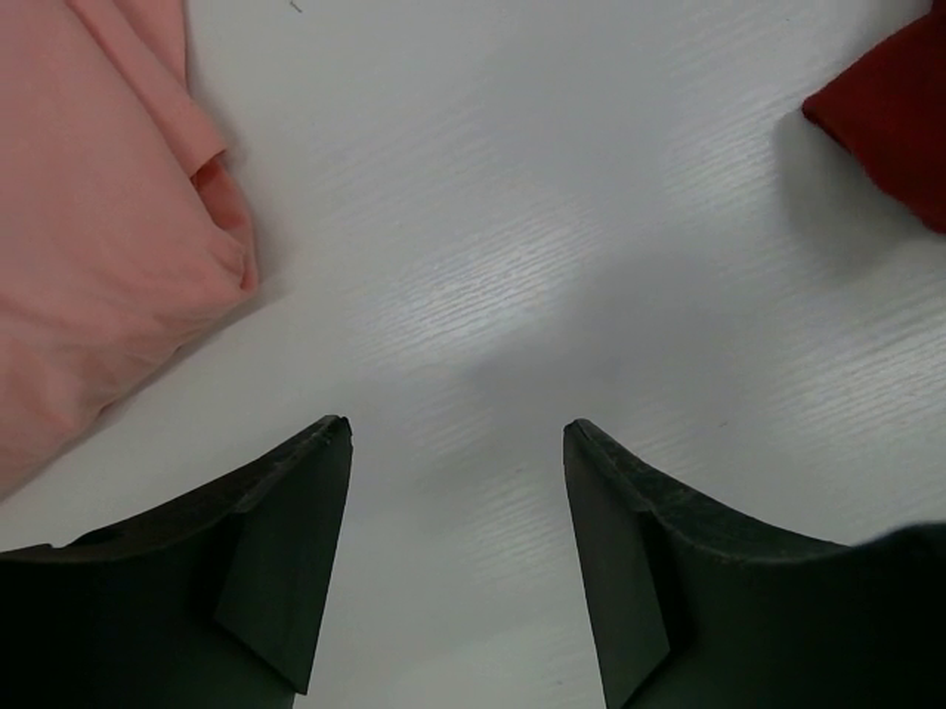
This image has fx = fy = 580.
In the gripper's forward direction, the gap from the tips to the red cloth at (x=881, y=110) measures 9.3 cm.
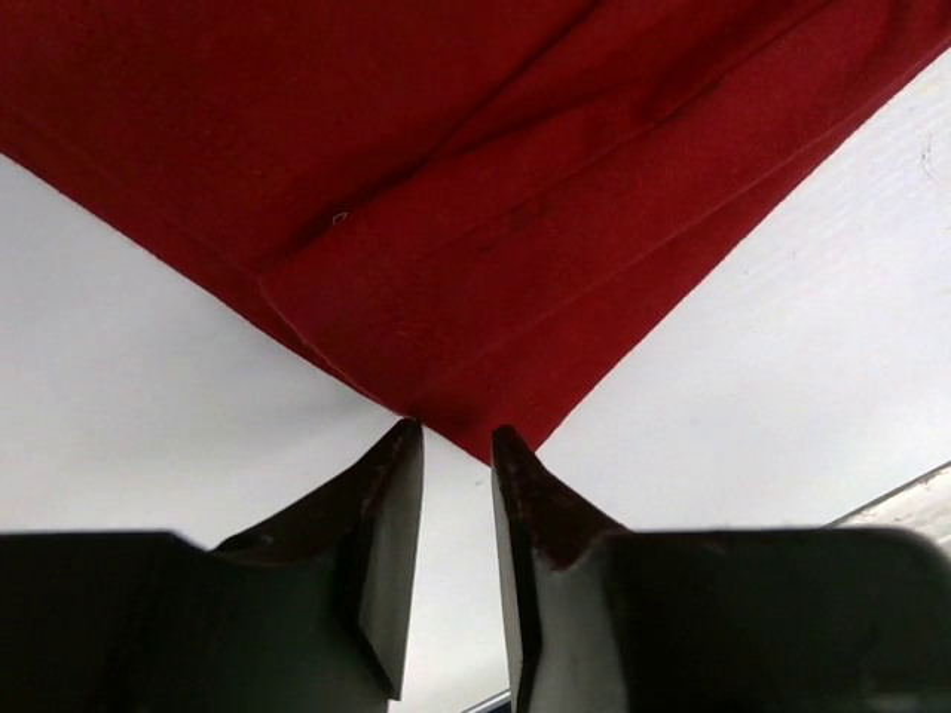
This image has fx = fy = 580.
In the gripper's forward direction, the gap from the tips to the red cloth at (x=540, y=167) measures 2.6 cm.
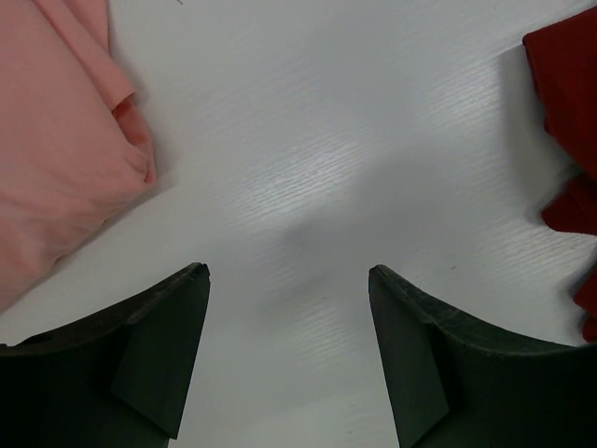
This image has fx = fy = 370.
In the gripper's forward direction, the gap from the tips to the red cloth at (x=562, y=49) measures 9.6 cm.
